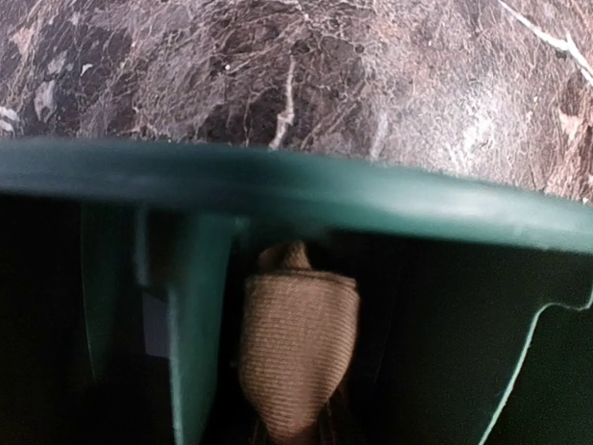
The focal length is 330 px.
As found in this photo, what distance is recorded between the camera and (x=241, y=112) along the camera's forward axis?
104 mm

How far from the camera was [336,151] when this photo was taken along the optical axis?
0.351 ft

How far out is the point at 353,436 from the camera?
6.0 centimetres

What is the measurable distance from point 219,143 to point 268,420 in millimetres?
83

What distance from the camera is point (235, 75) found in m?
0.102

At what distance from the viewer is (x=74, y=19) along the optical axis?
0.094m

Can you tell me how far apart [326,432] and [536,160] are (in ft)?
0.417

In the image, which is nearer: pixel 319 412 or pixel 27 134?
pixel 319 412

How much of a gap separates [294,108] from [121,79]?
0.064 m

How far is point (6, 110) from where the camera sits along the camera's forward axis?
9.7 centimetres

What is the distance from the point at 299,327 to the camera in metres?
0.073

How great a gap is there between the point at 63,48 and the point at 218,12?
0.213 feet

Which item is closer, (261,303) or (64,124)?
(261,303)

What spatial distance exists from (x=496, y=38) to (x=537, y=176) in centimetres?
5.9

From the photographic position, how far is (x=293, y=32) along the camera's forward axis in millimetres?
100

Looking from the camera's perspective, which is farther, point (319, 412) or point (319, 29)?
point (319, 29)

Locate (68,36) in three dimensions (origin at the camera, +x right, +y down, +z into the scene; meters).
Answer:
(-0.090, -0.075, 0.095)

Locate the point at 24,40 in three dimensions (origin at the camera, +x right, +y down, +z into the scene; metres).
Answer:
(-0.117, -0.079, 0.093)

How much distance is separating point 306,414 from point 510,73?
0.140 m

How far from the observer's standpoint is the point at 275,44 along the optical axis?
0.330 feet

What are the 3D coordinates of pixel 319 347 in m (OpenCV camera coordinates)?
(0.006, 0.029, 0.074)
